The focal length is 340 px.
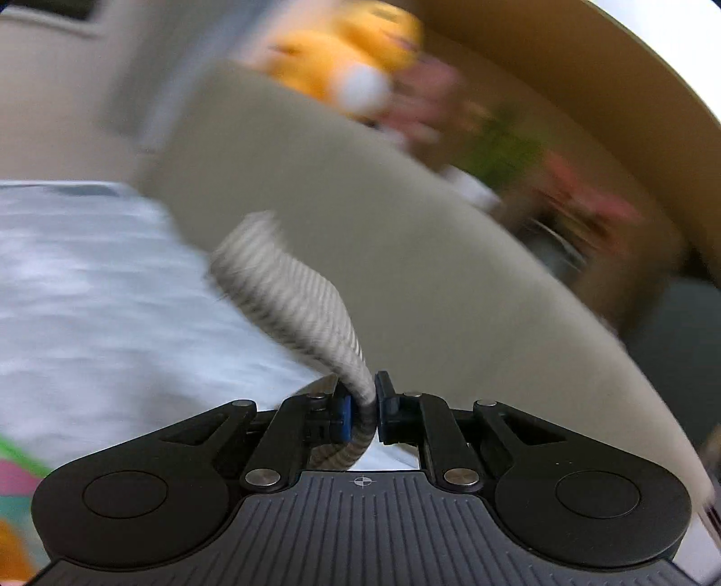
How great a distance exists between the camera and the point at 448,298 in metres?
0.428

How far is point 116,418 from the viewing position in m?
0.225

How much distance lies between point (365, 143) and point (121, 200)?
0.440 m

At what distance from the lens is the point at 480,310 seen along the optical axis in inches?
16.48

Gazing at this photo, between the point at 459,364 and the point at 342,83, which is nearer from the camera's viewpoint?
the point at 459,364

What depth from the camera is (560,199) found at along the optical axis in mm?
524

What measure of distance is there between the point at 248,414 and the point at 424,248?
0.375m

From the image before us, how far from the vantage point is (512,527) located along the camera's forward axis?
44 mm

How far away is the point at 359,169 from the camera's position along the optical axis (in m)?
0.445

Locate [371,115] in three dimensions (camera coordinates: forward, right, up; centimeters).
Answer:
(75.3, 1.7, 43.7)

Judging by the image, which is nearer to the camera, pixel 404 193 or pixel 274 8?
pixel 404 193

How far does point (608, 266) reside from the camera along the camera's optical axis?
78.1 centimetres

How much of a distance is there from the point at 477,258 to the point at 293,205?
0.872ft

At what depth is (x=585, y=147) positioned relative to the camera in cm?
77.9

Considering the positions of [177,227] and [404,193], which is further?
[177,227]

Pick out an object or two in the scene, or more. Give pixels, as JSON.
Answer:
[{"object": "striped sleeve", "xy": [293, 307]}]

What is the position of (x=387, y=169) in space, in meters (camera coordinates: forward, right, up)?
(0.436, 0.031, 0.167)

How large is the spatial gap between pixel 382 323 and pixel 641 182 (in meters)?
0.956
